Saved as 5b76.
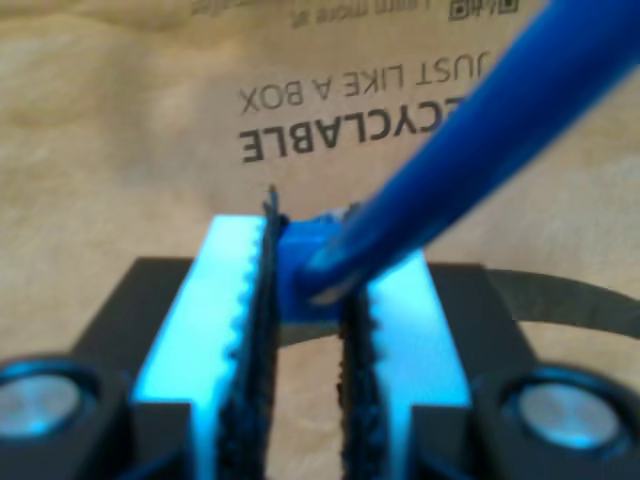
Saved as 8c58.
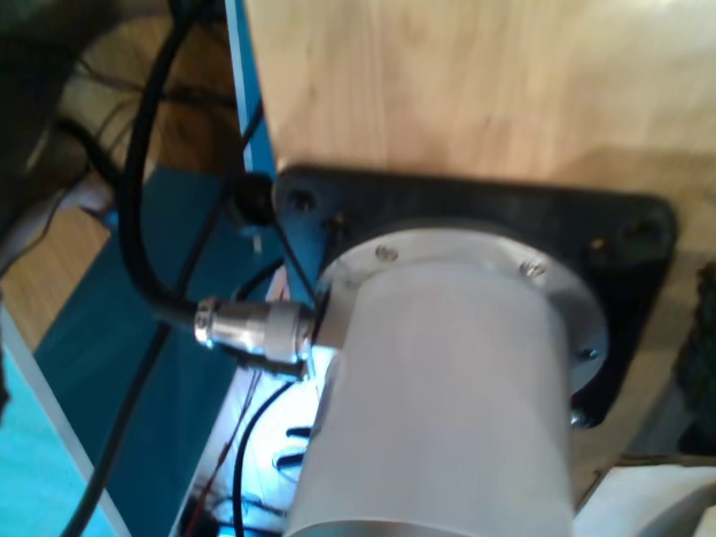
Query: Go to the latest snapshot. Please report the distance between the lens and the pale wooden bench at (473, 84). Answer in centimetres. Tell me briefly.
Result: 22.2 cm.
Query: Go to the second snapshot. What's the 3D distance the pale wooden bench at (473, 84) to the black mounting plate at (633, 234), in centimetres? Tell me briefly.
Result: Estimated: 7.7 cm.
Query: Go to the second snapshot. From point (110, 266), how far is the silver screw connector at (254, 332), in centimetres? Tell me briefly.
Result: Roughly 106.0 cm.
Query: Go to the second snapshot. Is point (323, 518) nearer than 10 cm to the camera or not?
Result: no
